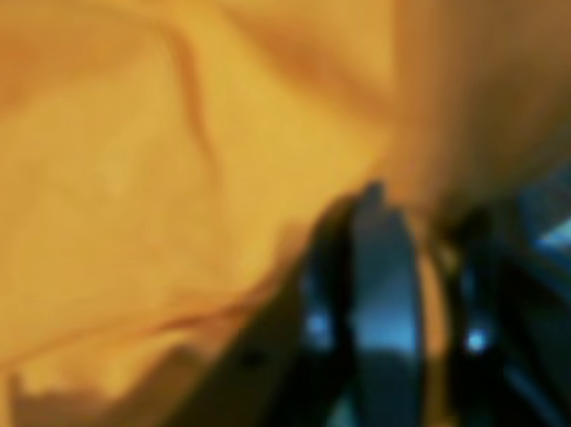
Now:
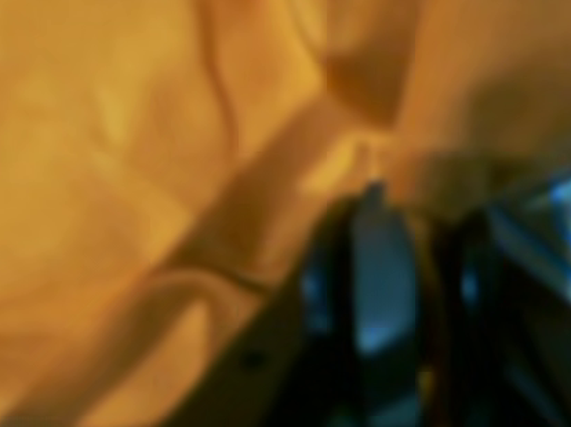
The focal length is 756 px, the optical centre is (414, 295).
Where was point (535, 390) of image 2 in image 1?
on the gripper
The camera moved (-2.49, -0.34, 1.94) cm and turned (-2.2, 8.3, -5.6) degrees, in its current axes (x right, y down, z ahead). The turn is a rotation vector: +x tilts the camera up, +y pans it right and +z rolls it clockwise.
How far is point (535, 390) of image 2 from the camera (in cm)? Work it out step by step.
In image 1: it moves with the camera, so can't triangulate
Estimated depth ≈ 8.2 cm
